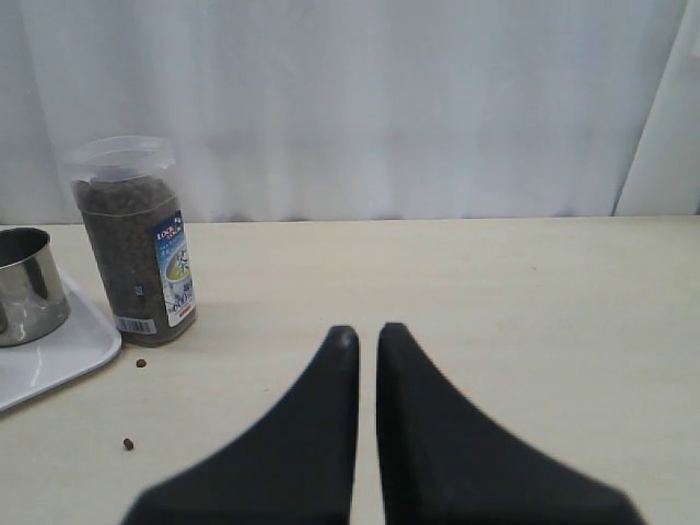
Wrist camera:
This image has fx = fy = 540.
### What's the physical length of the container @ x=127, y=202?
18.2 cm

